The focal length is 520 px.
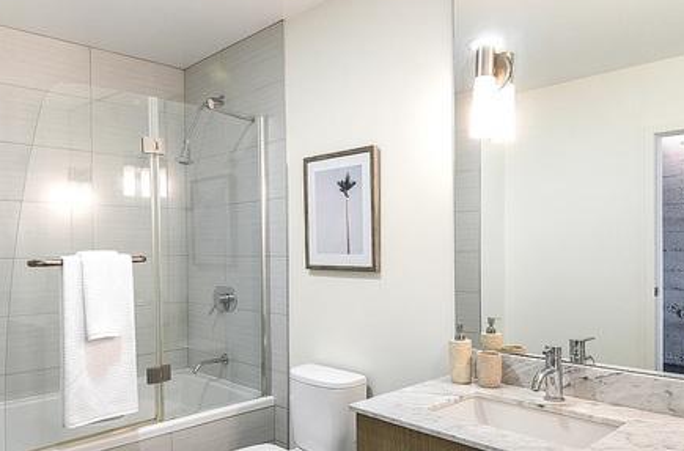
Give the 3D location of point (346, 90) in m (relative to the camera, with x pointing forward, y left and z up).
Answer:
(2.44, -0.01, 0.61)

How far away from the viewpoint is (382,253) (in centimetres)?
227

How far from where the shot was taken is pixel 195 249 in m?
2.55

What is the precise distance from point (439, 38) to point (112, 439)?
2118mm

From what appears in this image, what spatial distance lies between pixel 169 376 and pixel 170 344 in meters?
0.15

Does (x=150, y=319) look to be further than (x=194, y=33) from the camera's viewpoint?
No

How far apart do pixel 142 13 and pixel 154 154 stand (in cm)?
79

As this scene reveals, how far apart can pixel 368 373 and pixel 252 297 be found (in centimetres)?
81

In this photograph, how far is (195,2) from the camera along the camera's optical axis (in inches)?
98.4

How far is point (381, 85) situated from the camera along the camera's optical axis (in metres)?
2.29

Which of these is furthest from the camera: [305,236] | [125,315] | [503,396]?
[305,236]

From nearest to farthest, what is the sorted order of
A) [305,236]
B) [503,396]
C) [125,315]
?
[503,396] → [125,315] → [305,236]

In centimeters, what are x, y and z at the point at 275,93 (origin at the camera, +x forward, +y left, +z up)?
(280, 36, 70)

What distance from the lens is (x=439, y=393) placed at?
179 centimetres

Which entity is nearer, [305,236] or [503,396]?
[503,396]

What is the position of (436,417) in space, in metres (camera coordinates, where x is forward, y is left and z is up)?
(1.56, -0.28, -0.58)

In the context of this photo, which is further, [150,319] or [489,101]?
[150,319]

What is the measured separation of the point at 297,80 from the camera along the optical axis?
268cm

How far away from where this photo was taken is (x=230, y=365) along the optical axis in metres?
2.70

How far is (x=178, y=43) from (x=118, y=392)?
1.96 m

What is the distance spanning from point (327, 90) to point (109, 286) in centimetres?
133

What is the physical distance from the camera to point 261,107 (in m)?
2.89

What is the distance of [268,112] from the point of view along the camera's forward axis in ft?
9.34
